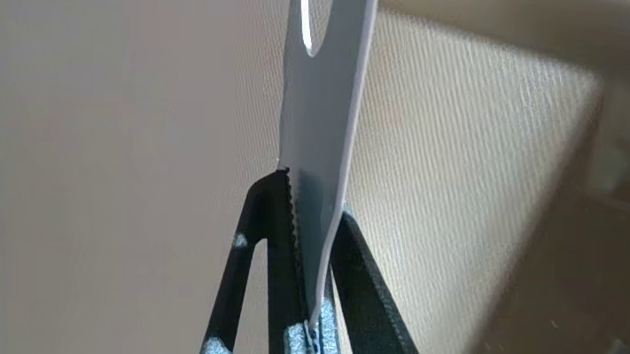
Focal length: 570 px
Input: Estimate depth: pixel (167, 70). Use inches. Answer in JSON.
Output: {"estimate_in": 9.9}
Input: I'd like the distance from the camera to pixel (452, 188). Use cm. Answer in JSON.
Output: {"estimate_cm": 17.7}
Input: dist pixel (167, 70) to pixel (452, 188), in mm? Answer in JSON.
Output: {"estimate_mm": 138}
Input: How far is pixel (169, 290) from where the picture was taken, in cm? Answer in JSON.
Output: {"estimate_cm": 26.8}
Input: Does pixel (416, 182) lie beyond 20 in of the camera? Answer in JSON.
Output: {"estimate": false}
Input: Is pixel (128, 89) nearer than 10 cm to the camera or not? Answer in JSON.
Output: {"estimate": false}
